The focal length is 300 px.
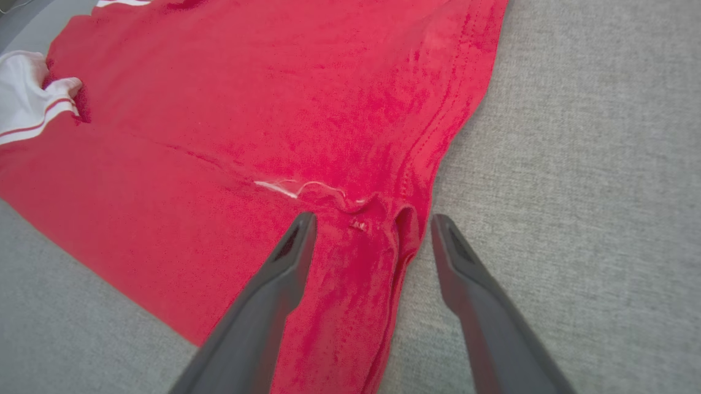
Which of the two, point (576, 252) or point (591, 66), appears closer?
point (576, 252)

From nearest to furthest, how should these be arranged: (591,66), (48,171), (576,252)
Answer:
1. (576,252)
2. (591,66)
3. (48,171)

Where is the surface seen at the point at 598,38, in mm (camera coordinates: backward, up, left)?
(-141, 80, -124)

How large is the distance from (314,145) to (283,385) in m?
0.112

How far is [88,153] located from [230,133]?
12.2 centimetres

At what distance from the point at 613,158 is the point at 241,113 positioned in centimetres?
19.4

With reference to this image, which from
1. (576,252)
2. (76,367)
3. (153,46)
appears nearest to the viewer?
(576,252)

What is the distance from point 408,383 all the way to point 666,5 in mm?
224

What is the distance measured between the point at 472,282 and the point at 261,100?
162 millimetres

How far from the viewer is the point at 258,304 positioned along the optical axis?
2.81 inches

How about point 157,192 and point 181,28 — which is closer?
point 157,192

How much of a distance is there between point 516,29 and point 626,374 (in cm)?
16.4

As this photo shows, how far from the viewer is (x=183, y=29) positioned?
0.250 metres

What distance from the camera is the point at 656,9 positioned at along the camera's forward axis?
139 mm

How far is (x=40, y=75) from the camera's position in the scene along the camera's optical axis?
0.280 metres

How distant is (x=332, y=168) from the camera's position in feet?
0.499

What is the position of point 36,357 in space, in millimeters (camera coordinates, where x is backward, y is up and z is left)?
(-191, -106, 207)

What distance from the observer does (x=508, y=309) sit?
68 millimetres

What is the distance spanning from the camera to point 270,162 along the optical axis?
167 millimetres

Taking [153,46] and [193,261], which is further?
[153,46]

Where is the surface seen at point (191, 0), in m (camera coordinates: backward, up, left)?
(-0.261, 0.173, 0.141)

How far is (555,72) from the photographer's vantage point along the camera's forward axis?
0.140 meters

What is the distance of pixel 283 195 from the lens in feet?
0.504
